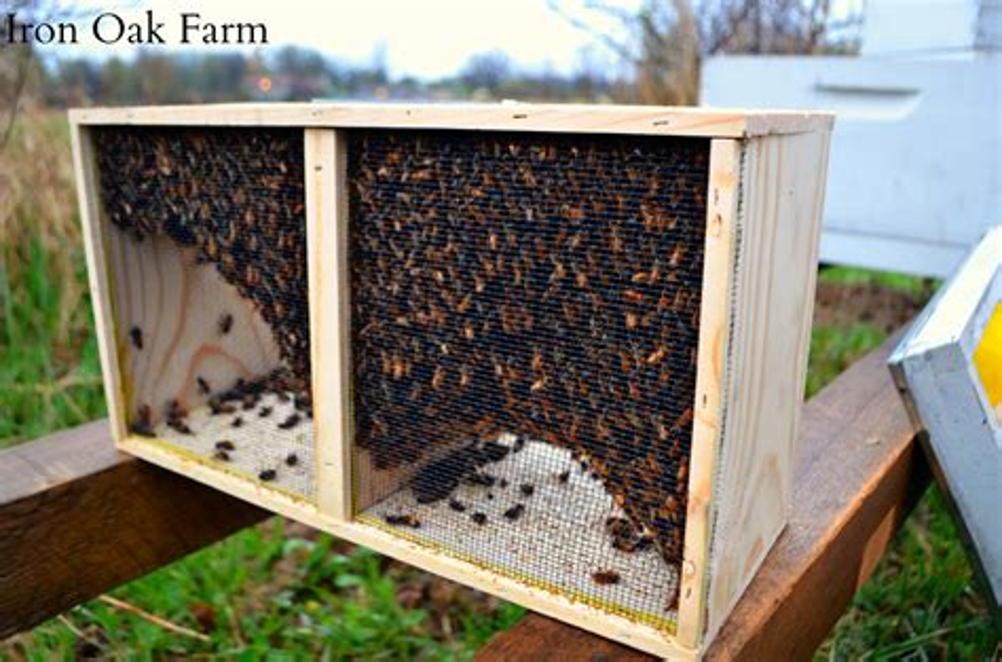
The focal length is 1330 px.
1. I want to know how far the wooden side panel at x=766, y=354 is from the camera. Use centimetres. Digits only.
67.6
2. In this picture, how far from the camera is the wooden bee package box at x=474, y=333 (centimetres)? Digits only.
72.8
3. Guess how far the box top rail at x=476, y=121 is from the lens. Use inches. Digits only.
26.0
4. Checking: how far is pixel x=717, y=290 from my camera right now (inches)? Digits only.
24.3
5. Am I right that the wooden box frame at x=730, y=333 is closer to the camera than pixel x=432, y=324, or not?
yes
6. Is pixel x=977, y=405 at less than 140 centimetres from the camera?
yes
